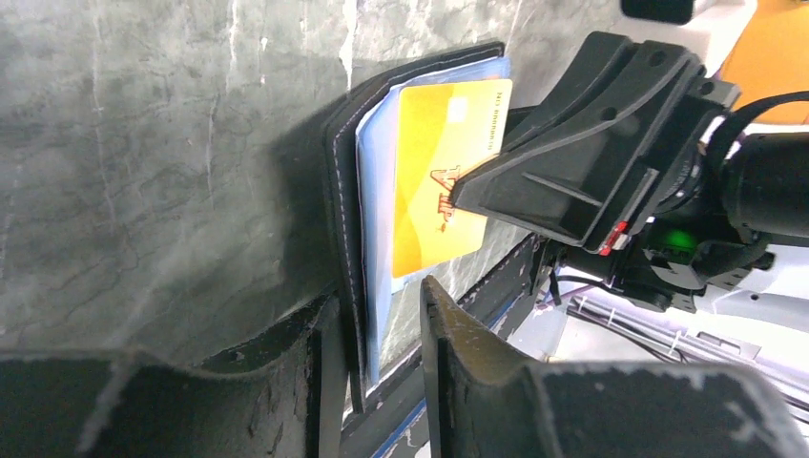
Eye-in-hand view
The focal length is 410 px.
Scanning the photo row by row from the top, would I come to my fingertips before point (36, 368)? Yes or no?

Yes.

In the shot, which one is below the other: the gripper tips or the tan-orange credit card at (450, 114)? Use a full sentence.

In the shot, the gripper tips are below the tan-orange credit card at (450, 114).

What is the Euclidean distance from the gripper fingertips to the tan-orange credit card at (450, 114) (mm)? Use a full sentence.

The distance from the fingertips to the tan-orange credit card at (450, 114) is 70 mm.

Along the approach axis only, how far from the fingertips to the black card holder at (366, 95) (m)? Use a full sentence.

For the fingertips to be even with the black card holder at (366, 95), the arm must advance 0.031 m.

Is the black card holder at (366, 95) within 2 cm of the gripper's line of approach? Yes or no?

no

